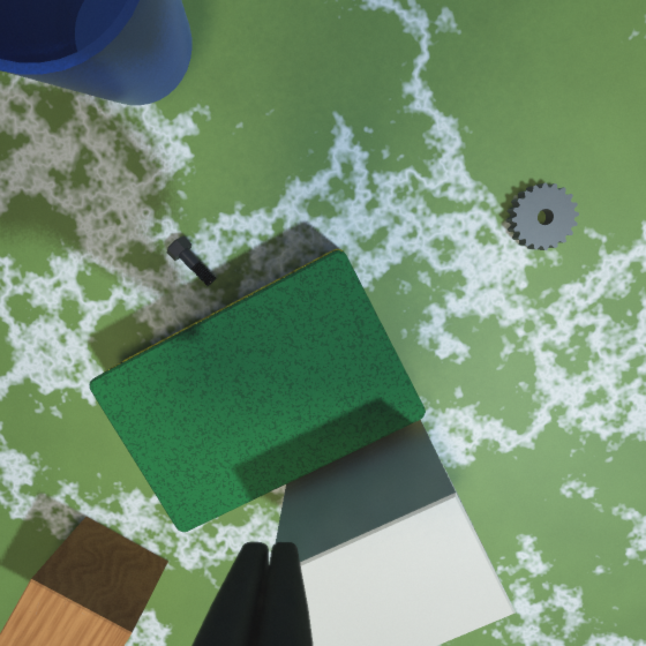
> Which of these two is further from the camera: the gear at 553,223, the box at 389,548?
That's the gear.
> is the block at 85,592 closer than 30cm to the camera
Yes
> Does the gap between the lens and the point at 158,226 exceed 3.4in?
Yes
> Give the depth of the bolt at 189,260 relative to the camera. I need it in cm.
21cm or so.
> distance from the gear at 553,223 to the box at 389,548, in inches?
About 6in.
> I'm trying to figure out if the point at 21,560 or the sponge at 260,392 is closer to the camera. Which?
Going with the sponge at 260,392.
